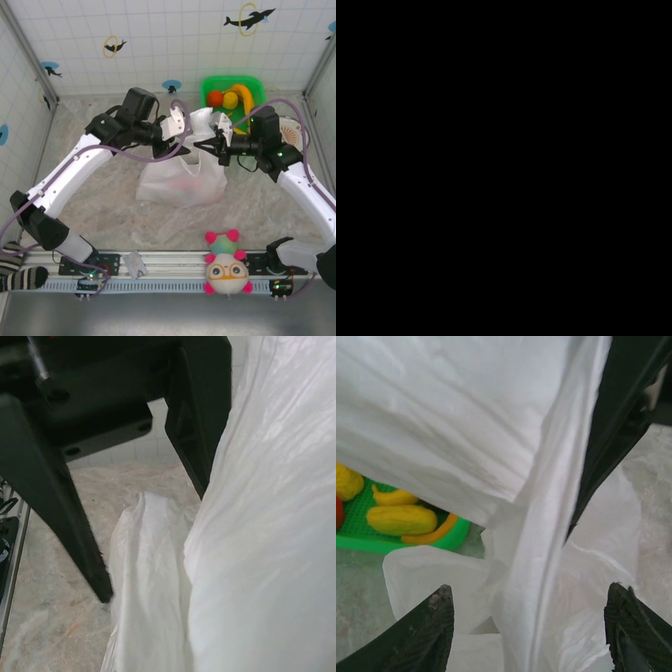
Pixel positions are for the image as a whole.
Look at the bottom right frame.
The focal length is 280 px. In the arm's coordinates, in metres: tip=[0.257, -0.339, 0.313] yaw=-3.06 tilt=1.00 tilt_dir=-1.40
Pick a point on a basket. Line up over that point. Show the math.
Basket: at (344, 542)
Spot straight below the gripper: (560, 643)
Error right in the image ~ -0.273 m
Error up in the image ~ 0.117 m
Image right, in the arm's axes = (cos(yaw), sin(yaw)) = (cos(-3.06), sin(-3.06)) = (-0.997, -0.082)
Image up, in the arm's axes = (-sin(yaw), cos(yaw)) = (0.082, -0.997)
Move = error right * image right + error up * image up = -0.273 * (-0.997, -0.082) + 0.117 * (0.082, -0.997) = (0.282, -0.094) m
Target = tip + move = (0.257, -0.339) + (0.282, -0.094) = (0.539, -0.433) m
Distance to move = sqrt(0.282**2 + (-0.094)**2) = 0.297 m
Lined up before moving (within 0.02 m)? 0.297 >= 0.02, so no
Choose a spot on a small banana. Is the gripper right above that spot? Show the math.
Small banana: at (393, 497)
Spot straight below the gripper: (560, 643)
Error right in the image ~ -0.261 m
Error up in the image ~ 0.219 m
Image right, in the arm's axes = (cos(yaw), sin(yaw)) = (cos(-3.06), sin(-3.06)) = (-0.997, -0.082)
Image up, in the arm's axes = (-sin(yaw), cos(yaw)) = (0.082, -0.997)
Move = error right * image right + error up * image up = -0.261 * (-0.997, -0.082) + 0.219 * (0.082, -0.997) = (0.278, -0.197) m
Target = tip + move = (0.257, -0.339) + (0.278, -0.197) = (0.535, -0.536) m
Distance to move = sqrt(0.278**2 + (-0.197)**2) = 0.341 m
Lined up (within 0.02 m)? 0.341 >= 0.02, so no
